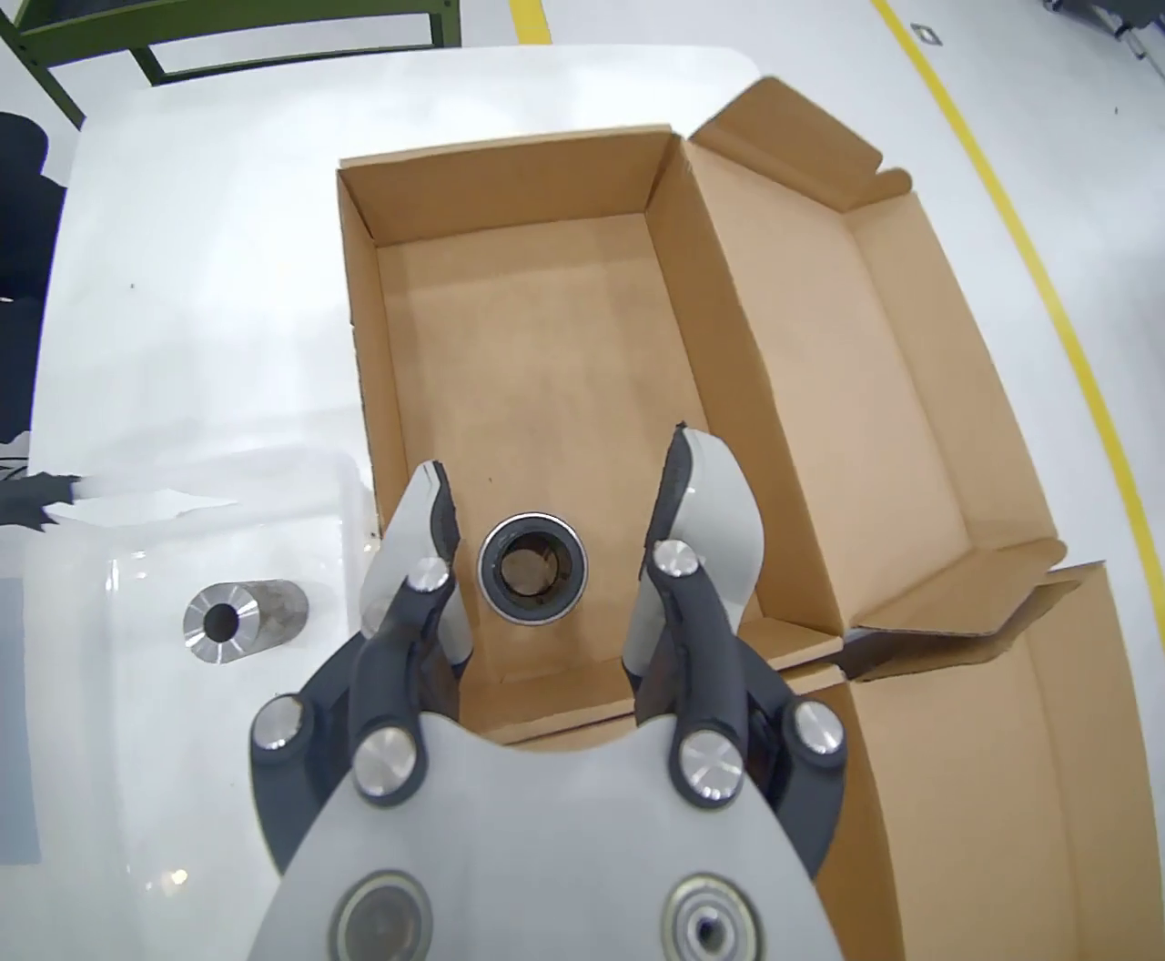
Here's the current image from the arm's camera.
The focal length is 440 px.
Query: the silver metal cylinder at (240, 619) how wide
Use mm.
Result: roughly 35 millimetres
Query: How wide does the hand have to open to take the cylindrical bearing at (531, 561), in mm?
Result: Best guess: 49 millimetres.
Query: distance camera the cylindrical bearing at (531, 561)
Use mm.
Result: The cylindrical bearing at (531, 561) sits about 241 millimetres away.
